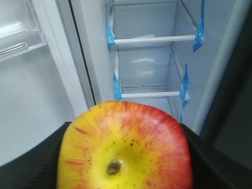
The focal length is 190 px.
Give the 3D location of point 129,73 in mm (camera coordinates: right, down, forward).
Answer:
(19, -82, 1026)

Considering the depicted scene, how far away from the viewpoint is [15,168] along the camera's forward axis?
0.070 meters

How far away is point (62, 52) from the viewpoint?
31.1cm

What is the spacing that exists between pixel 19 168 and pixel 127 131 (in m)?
0.043

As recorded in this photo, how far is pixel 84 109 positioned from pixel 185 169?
14.00 inches

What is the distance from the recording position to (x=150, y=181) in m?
0.061

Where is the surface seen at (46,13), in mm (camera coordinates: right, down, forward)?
(-106, -100, 259)

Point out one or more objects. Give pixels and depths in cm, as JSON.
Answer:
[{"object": "apple", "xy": [126, 138], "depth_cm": 8.3}]

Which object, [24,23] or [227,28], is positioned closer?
[24,23]

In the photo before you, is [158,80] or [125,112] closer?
[125,112]

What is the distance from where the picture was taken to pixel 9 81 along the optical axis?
0.320 meters

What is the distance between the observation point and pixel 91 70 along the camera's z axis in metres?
0.421

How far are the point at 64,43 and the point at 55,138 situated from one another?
0.808 ft

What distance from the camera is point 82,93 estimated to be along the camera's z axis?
0.395m

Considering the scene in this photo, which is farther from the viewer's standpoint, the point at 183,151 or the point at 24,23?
the point at 24,23

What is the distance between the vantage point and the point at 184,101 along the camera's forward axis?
0.780 meters

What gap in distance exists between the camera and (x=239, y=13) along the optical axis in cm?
41.9
